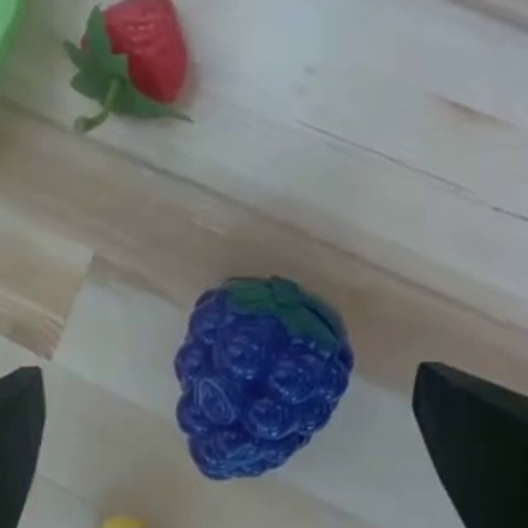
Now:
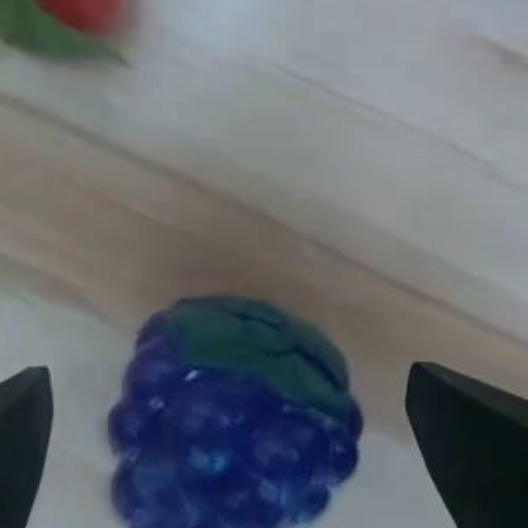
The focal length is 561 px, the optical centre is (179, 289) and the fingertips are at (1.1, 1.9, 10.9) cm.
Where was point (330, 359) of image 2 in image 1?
[330, 317]
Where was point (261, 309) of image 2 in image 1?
[283, 282]
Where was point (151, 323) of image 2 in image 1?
[205, 294]
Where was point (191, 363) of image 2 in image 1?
[232, 312]
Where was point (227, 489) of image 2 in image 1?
[257, 396]
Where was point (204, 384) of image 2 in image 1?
[241, 324]
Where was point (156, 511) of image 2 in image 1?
[209, 420]
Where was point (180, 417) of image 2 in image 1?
[225, 346]
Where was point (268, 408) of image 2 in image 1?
[283, 340]
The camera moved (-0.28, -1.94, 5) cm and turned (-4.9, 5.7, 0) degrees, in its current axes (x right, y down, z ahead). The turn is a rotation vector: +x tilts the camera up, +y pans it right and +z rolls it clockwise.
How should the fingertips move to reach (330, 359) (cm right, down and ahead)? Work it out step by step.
Match in image 1: (330, 317)
Lens distortion: small
Corrected for the turn = (330, 317) rotated by (4.9, -5.7, 0) degrees = (271, 269)
Disparity in y = 269 - 359 = -90 px
Pixels from centre = 269 - 289 = -20 px
Depth = (focal length · move down - pixels from centre · move ahead) / disparity = (561 · (-1.94) - (-20) · 5) / (-90) = (-1088.34 - (-100)) / (-90) = -988.34 / (-90) = 11.0 cm
Right of the camera = (x - centre x) · depth / focal length = (330 - 179) · 11.0 / 561 = 3.0 cm
Down from the camera = (y - centre y) · depth / focal length = (359 - 289) · 11.0 / 561 = 1.4 cm
Offset = (right, down, depth) - fingertips = (3.0, 1.4, 11.0) - (1.1, 1.9, 10.9) = (1.9, -0.5, 0.1) cm
Between the fingers? yes
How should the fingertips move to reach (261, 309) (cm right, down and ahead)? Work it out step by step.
Match in image 1: (283, 282)
Lens distortion: small
Corrected for the turn = (283, 282) rotated by (4.9, -5.7, 0) degrees = (226, 234)
Disparity in y = 234 - 309 = -75 px
Pixels from centre = 234 - 289 = -55 px
Depth = (focal length · move down - pixels from centre · move ahead) / disparity = (561 · (-1.94) - (-55) · 5) / (-75) = (-1088.34 - (-275)) / (-75) = -813.34 / (-75) = 10.8 cm
Right of the camera = (x - centre x) · depth / focal length = (261 - 179) · 10.8 / 561 = 1.6 cm
Down from the camera = (y - centre y) · depth / focal length = (309 - 289) · 10.8 / 561 = 0.4 cm
Offset = (right, down, depth) - fingertips = (1.6, 0.4, 10.8) - (1.1, 1.9, 10.9) = (0.5, -1.5, -0.1) cm
Between the fingers? maybe
